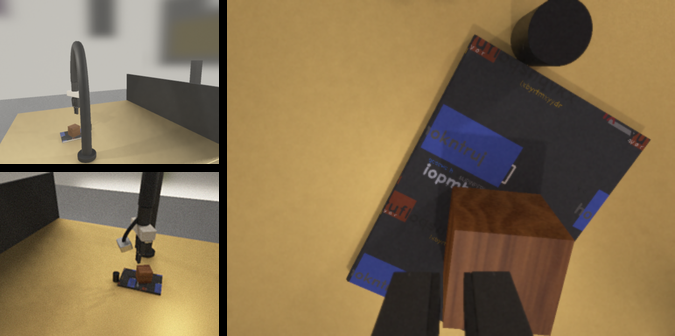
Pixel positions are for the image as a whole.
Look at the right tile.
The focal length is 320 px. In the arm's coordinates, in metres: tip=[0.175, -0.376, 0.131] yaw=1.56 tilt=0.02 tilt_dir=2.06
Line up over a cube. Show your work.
Cube: at (506, 245)
Going straight down, the gripper lands at: (448, 161)
Gap right in the picture ~ 0.025 m
Gap up in the picture ~ -0.024 m
Picture right, in the arm's axes = (cos(yaw), sin(yaw)) = (cos(1.56), sin(1.56)) = (0.011, 1.000)
Picture up, in the arm's axes = (-sin(yaw), cos(yaw)) = (-1.000, 0.011)
Move = gap right * picture right + gap up * picture up = 0.025 * (0.011, 1.000) + (-0.024) * (-1.000, 0.011) = (0.024, 0.025) m
Goal = tip + move = (0.175, -0.376) + (0.024, 0.025) = (0.199, -0.351) m
Length of the move = sqrt(0.024**2 + 0.025**2) = 0.035 m
Lined up already (within 0.02 m)? 0.035 >= 0.02, so no
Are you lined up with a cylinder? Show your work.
Cylinder: at (553, 33)
Going straight down, the gripper lands at: (448, 161)
Gap right in the picture ~ 0.045 m
Gap up in the picture ~ 0.066 m
Picture right, in the arm's axes = (cos(yaw), sin(yaw)) = (cos(1.56), sin(1.56)) = (0.011, 1.000)
Picture up, in the arm's axes = (-sin(yaw), cos(yaw)) = (-1.000, 0.011)
Move = gap right * picture right + gap up * picture up = 0.045 * (0.011, 1.000) + 0.066 * (-1.000, 0.011) = (-0.066, 0.046) m
Goal = tip + move = (0.175, -0.376) + (-0.066, 0.046) = (0.109, -0.330) m
Length of the move = sqrt((-0.066)**2 + 0.046**2) = 0.080 m
Lined up (within 0.02 m)? 0.080 >= 0.02, so no
